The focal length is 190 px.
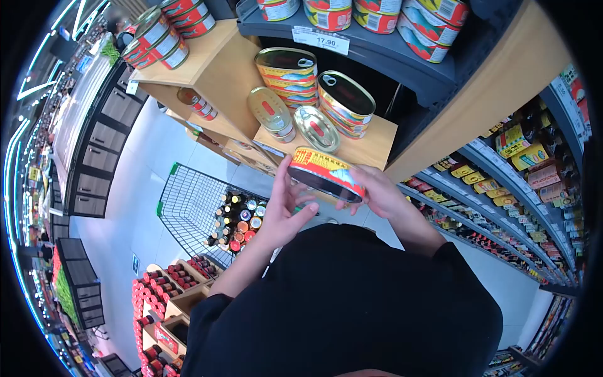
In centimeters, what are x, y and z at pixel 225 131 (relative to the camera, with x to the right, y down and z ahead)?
(-28.1, -19.6, 64.5)

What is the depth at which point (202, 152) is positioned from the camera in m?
1.919

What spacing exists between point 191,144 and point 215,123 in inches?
68.96

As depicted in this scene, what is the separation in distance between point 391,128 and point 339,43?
0.977 ft

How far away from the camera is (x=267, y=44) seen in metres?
0.399

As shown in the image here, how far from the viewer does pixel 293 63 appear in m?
0.355

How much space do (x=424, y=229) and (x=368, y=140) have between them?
264 mm

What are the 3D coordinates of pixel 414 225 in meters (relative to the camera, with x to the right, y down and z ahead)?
(0.207, 0.075, 0.311)

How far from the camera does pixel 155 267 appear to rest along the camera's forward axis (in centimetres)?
99.0

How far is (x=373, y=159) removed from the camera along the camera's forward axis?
1.532 ft

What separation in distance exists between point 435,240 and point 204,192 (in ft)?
4.349

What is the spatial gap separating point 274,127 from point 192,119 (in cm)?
47.8

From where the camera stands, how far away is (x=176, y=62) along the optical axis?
273 mm

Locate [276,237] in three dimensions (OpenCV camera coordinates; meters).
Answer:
(-0.042, 0.085, 0.306)

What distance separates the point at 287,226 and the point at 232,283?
174mm

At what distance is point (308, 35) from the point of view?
25.3 centimetres

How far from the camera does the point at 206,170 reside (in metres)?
1.805

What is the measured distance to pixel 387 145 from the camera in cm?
46.6
